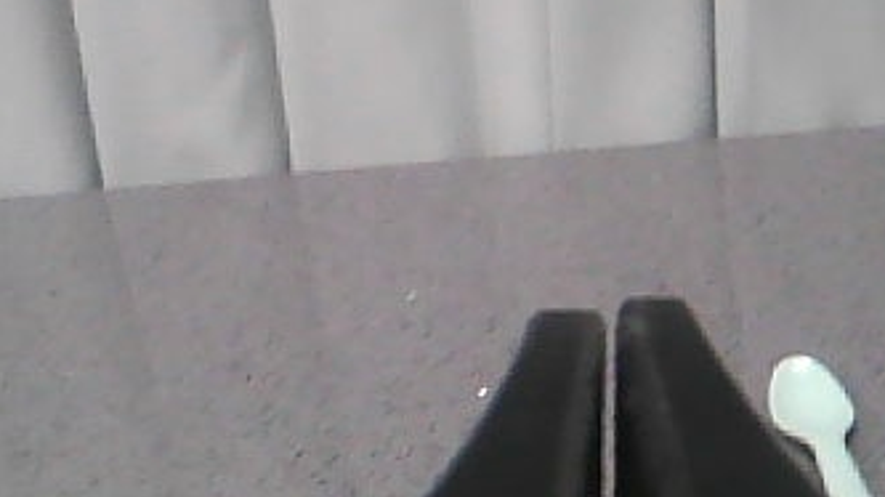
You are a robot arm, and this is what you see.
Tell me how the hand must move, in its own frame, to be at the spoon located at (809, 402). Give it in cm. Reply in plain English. Move the gripper 9.0 cm to the right, 25.2 cm down and 34.3 cm forward.
